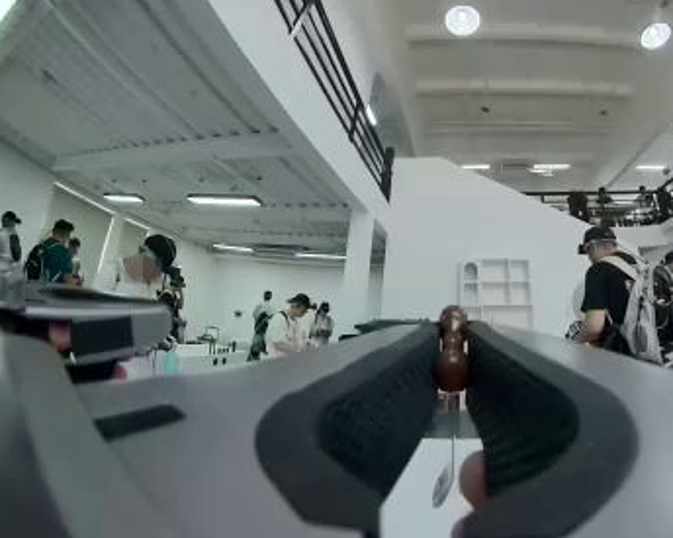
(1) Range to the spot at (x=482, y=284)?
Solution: 4.03 m
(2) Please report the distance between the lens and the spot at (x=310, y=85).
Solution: 2.25 m
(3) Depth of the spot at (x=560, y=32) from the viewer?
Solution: 3.37 m
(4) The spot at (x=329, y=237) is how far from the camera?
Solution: 6.87 m
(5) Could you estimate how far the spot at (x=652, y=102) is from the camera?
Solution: 3.45 m
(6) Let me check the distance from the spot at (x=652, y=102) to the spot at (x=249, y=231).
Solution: 10.45 m
